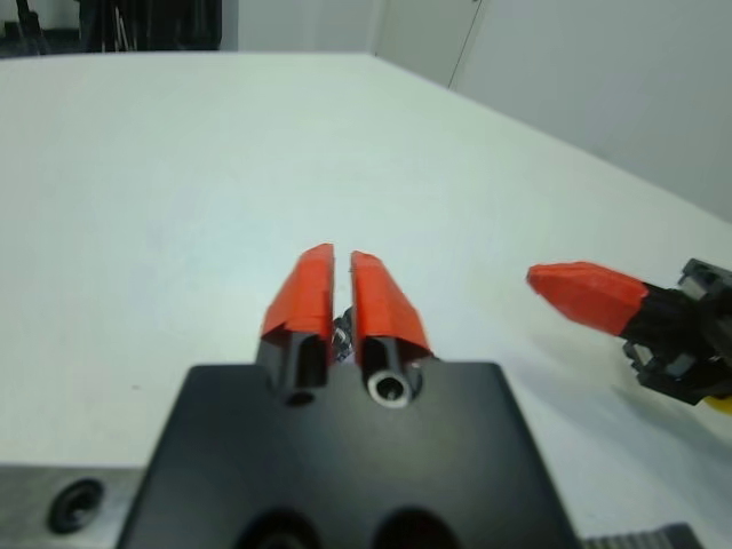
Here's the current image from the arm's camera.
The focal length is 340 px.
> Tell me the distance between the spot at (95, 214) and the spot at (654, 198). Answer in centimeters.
74.4
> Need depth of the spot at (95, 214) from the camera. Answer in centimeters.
23.7
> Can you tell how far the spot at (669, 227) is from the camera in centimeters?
46.6
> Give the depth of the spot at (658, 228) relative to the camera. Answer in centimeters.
45.2
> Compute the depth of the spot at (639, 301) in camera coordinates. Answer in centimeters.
18.1
